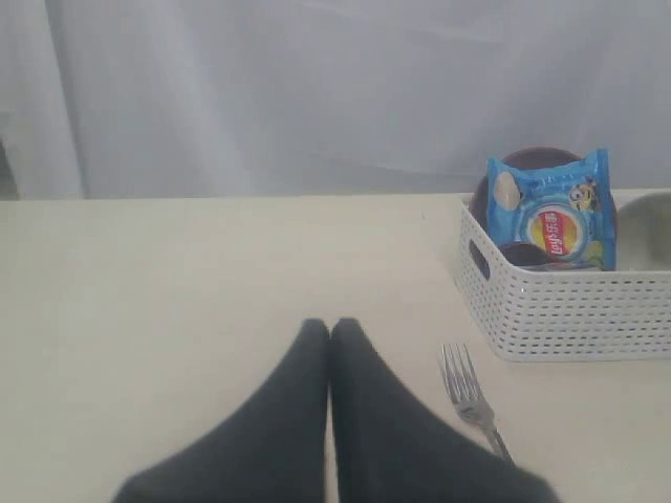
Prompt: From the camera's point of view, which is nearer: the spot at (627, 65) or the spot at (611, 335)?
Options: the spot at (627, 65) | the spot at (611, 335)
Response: the spot at (611, 335)

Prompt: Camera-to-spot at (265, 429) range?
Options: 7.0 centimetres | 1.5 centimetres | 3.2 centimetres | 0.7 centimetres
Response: 7.0 centimetres

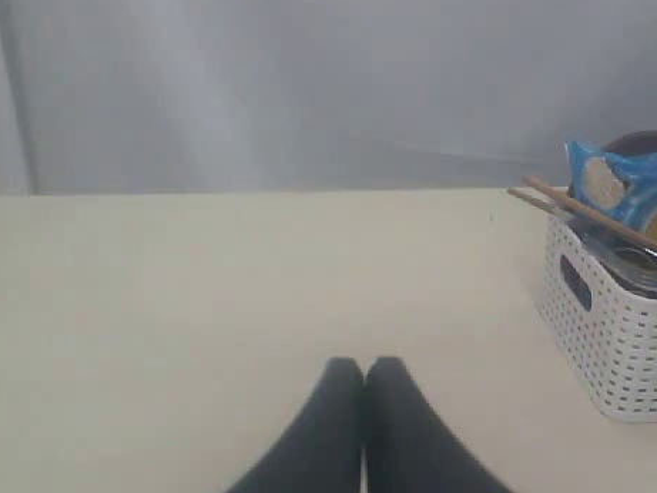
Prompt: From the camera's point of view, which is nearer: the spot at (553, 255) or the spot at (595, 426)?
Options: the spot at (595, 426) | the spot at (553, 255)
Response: the spot at (595, 426)

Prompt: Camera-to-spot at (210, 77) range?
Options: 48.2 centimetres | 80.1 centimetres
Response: 80.1 centimetres

